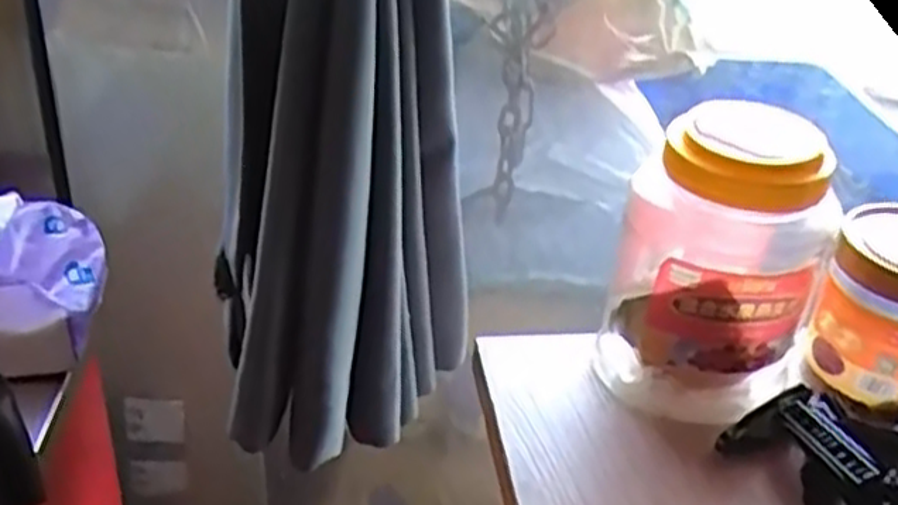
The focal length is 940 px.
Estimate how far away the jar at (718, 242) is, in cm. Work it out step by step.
Endpoints: (755, 101), (685, 422)
Real size: about 19.2 cm
Apparent size = sqrt((755 - 685)^2 + (422 - 101)^2) = 329 px
Depth = focal length * real size / apparent size = 940 * 19.2 / 329 = 54.9 cm
